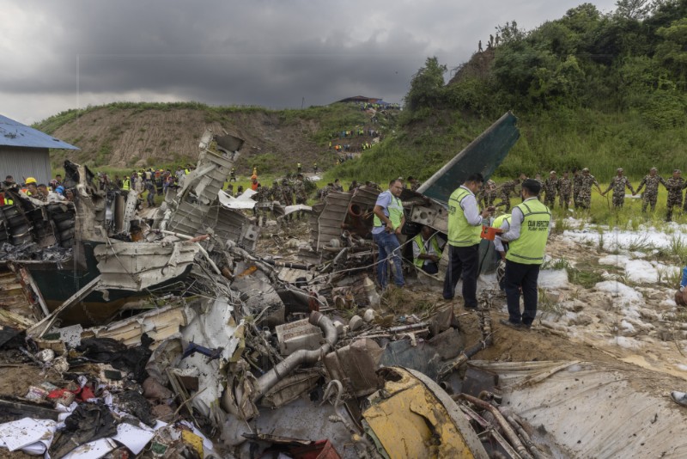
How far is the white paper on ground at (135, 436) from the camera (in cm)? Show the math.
Edge pixels: (118, 424), (147, 444)
Real size ≈ 25.4 cm
Apparent size = sqrt((147 - 118)^2 + (444 - 424)^2) = 35 px
Focal length ≈ 430 px
Distance = focal length * real size / apparent size = 430 * 25.4 / 35 = 312.1 cm
